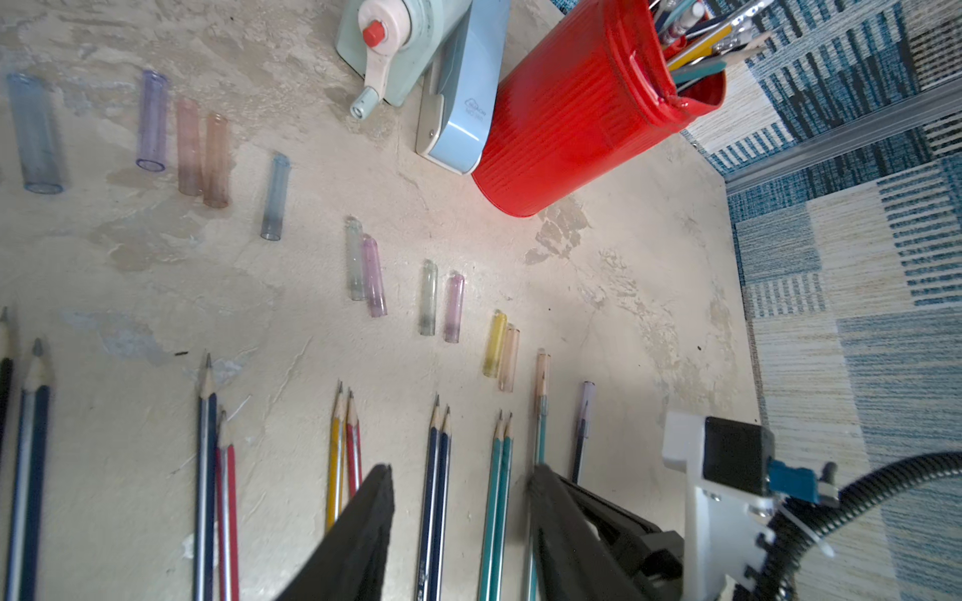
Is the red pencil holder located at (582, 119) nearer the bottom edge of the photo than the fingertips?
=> no
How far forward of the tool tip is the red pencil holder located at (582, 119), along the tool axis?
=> 17 cm
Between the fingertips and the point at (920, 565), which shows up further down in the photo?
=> the point at (920, 565)
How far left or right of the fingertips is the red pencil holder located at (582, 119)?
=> right by 7 cm
